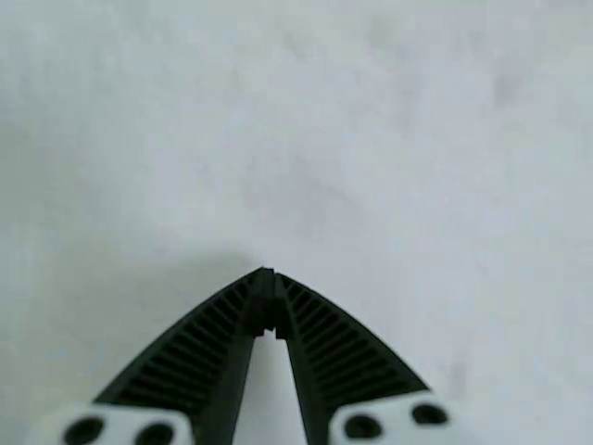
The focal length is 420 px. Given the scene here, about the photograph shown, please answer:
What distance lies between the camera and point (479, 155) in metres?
0.135

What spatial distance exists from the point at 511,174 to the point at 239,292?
93 millimetres

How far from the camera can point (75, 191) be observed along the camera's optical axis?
14.3 centimetres

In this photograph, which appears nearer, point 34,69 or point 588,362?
point 588,362

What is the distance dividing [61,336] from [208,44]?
0.109m

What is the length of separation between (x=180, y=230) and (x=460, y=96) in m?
0.102

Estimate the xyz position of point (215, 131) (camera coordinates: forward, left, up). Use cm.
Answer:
(14.1, 2.7, 3.1)

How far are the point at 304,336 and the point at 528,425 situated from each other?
0.080 m

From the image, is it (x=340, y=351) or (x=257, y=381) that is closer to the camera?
(x=340, y=351)

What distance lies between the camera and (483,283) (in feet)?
0.429

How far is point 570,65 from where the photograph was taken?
0.135 meters

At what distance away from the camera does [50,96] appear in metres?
0.146

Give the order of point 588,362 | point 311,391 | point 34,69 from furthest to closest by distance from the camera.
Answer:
1. point 34,69
2. point 588,362
3. point 311,391

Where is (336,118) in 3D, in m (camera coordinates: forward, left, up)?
(0.139, -0.013, 0.034)

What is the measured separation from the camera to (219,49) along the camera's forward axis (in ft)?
0.469

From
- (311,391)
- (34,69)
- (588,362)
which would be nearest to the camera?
(311,391)

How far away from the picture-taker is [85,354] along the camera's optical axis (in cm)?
13.7

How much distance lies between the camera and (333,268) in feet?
0.440

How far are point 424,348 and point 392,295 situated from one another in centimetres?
1.9

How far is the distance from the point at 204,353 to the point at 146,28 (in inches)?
4.46

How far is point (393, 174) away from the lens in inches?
5.34

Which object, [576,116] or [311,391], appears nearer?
[311,391]

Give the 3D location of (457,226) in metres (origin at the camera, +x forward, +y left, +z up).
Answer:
(0.133, -0.051, -0.001)
